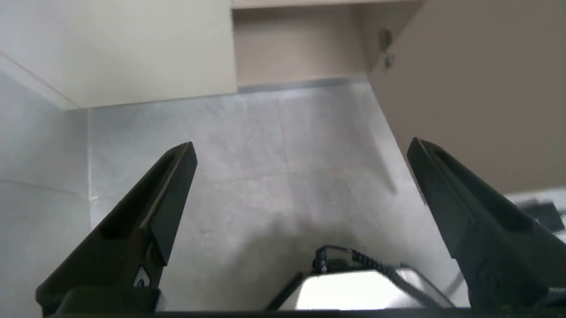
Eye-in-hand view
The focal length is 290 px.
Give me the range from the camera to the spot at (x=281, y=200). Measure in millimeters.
roughly 847 mm

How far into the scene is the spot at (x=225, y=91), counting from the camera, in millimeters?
roughly 725 mm

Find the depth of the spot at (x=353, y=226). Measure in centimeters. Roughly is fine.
roughly 86 cm

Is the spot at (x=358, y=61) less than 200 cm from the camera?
yes

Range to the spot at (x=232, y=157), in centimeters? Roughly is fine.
roughly 85 cm

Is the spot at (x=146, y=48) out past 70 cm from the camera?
no

